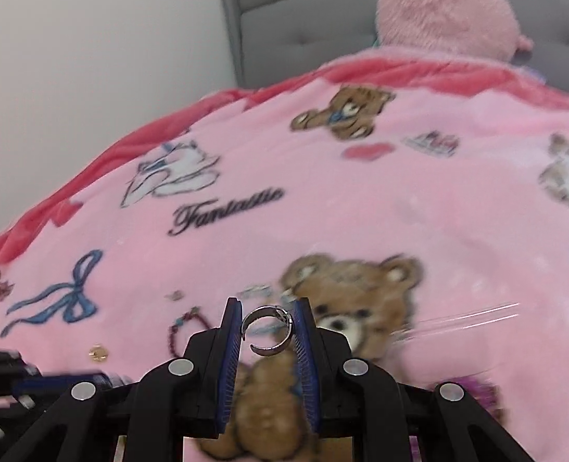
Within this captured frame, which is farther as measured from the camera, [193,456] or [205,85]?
[205,85]

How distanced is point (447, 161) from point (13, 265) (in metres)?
0.771

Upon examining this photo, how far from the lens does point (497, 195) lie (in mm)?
324

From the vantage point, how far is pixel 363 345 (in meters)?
0.236

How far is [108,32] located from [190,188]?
2.488ft

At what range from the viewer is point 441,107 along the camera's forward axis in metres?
0.539

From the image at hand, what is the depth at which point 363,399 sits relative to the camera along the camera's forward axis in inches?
2.65

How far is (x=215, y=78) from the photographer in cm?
115.4

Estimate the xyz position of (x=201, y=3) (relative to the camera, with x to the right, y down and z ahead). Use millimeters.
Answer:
(-313, -899, 1002)

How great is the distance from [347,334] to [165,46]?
1123 mm

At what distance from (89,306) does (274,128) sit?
49.8cm

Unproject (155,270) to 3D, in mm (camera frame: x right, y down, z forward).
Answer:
(-158, 48, 369)

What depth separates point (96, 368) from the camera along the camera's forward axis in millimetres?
260

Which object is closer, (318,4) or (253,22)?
(318,4)

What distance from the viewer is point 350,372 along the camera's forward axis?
0.077 m

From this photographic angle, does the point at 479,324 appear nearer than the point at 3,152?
Yes

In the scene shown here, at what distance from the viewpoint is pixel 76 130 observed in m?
0.786
